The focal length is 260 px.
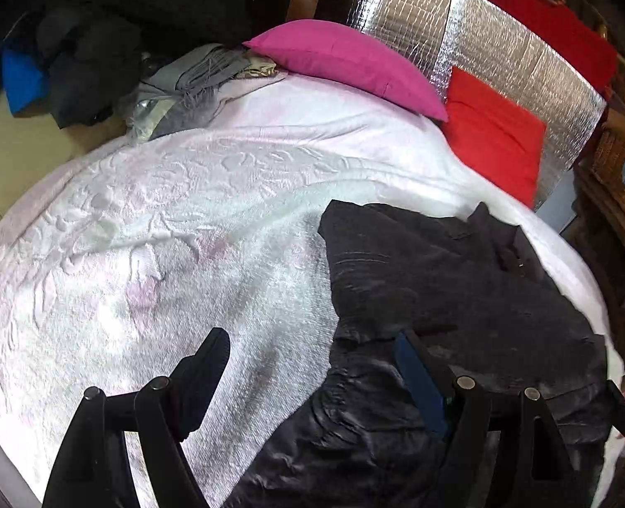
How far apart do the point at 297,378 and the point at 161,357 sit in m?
0.091

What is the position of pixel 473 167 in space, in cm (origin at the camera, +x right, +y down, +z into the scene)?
(43.7, -24.0, 56.6)

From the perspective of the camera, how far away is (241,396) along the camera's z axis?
0.133 meters

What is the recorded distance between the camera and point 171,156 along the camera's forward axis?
29.9 centimetres

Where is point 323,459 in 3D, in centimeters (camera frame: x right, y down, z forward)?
(0.6, 10.3, 9.7)

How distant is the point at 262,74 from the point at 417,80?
0.949 feet

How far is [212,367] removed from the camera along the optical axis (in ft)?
0.275

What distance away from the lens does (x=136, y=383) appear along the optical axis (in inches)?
4.78

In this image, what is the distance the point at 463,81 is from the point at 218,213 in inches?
34.00

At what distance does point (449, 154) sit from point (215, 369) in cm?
56.8

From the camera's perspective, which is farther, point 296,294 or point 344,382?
point 296,294

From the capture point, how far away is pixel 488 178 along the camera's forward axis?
22.18 inches

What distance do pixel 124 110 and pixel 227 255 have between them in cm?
35.1

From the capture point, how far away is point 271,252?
0.211 m

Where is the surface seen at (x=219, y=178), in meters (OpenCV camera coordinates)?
(-0.109, -0.089, 0.276)

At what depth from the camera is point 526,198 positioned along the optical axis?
0.569 meters

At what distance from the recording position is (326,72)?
0.399m

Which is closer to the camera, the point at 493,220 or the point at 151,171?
the point at 151,171

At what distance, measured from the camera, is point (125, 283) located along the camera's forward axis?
0.162 m

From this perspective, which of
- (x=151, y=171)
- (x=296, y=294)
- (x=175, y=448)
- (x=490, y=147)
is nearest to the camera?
(x=175, y=448)

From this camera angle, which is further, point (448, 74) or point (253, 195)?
point (448, 74)

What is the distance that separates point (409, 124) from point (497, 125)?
44.6 cm

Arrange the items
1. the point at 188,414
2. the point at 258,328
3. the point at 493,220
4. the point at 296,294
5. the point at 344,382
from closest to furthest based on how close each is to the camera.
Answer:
1. the point at 188,414
2. the point at 344,382
3. the point at 258,328
4. the point at 296,294
5. the point at 493,220
